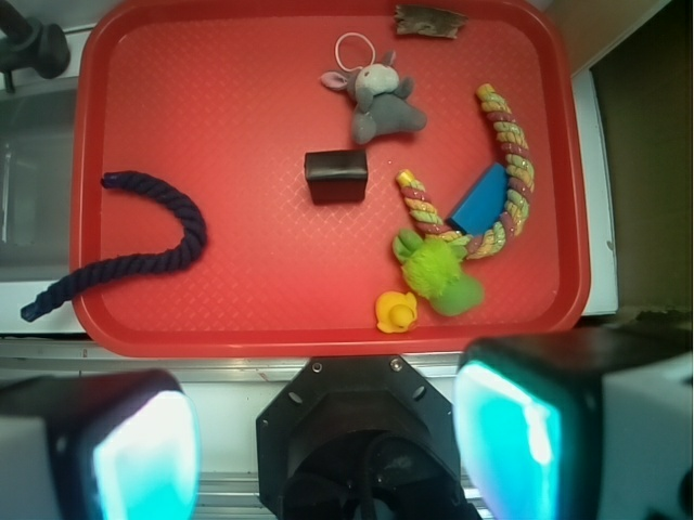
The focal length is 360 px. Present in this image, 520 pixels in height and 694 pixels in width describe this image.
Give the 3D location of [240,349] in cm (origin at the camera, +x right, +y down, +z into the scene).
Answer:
(-6.5, 6.1, 25.9)

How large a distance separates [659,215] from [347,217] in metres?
0.236

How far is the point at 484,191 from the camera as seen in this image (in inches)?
10.59

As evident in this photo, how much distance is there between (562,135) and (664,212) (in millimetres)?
95

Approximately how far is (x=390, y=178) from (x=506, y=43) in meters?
0.159

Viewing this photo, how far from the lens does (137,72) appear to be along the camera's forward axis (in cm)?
28.4

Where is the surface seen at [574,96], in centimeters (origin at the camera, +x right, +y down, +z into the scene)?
(19.9, -13.7, 27.5)

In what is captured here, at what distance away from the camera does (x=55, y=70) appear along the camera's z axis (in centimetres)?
28.6

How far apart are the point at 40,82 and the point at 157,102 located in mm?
123

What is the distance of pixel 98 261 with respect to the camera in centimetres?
27.3

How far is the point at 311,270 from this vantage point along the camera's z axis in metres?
0.277

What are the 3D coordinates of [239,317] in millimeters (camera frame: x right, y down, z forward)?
(-70, 41, 275)

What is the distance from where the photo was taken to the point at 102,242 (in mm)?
277

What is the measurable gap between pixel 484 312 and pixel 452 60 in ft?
0.685

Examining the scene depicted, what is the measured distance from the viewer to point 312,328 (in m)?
0.274

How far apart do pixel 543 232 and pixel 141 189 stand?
32.1cm

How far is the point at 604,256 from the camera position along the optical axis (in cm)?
28.8

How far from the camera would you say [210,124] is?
283mm
